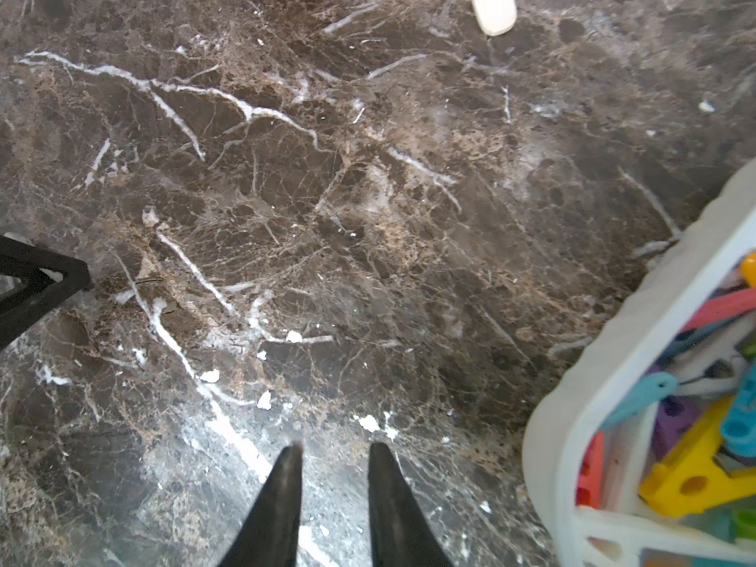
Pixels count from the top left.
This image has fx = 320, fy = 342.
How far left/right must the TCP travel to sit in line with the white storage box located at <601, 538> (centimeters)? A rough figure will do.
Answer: 11 cm to the right or so.
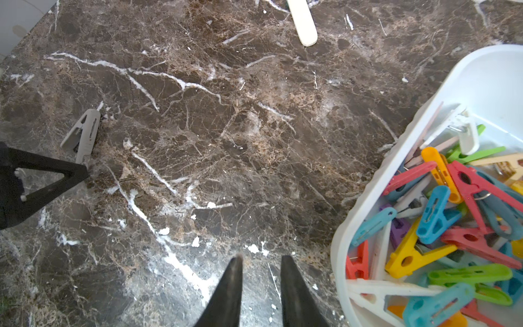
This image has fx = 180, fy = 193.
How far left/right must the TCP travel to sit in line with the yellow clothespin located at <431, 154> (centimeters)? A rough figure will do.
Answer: 16 cm to the right or so.
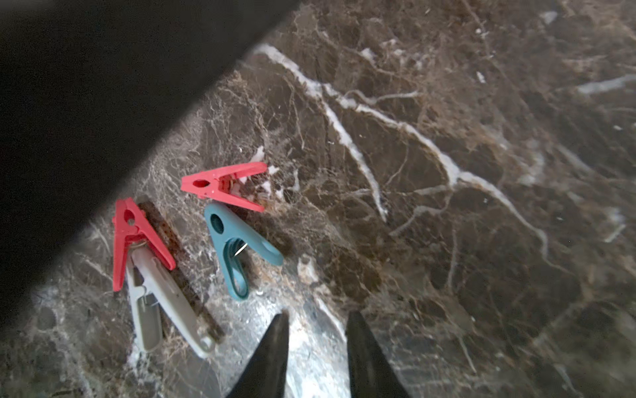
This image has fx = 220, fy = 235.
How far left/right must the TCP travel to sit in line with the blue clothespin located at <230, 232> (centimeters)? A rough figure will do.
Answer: 5 cm to the left or so.
